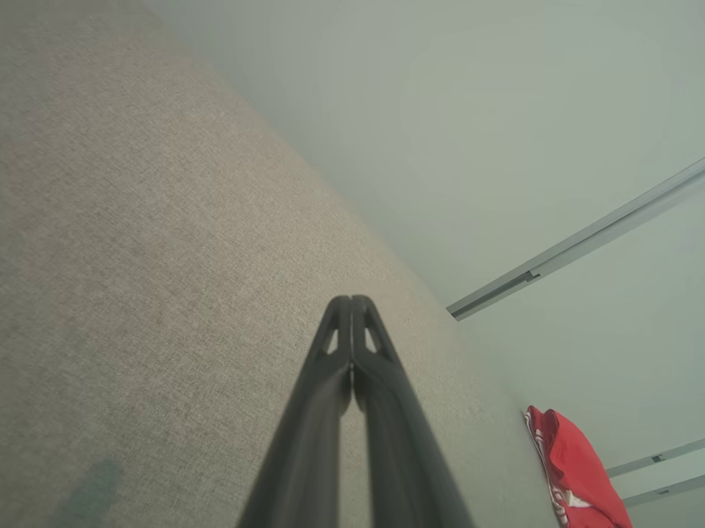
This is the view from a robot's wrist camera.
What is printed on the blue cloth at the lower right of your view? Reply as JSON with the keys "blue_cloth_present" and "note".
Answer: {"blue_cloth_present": false, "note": "The cloth at the lower right is red, not blue, and it has some white markings."}
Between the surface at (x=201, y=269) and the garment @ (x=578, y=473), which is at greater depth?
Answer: The garment @ (x=578, y=473).
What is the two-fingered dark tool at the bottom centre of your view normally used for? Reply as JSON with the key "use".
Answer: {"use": "gripping and picking up objects"}
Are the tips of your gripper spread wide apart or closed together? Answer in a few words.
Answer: Closed together
